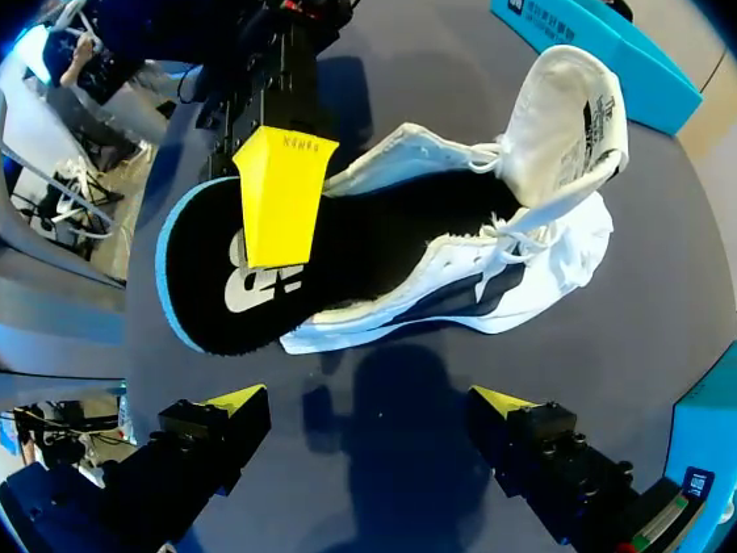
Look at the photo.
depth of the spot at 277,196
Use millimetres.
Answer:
Its depth is about 74 millimetres.
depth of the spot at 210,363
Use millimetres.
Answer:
Its depth is about 214 millimetres.
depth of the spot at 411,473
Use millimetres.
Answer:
Its depth is about 172 millimetres.
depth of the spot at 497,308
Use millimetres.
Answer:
Its depth is about 157 millimetres.
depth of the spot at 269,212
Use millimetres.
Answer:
Its depth is about 74 millimetres.
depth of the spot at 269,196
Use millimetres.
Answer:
Its depth is about 72 millimetres.
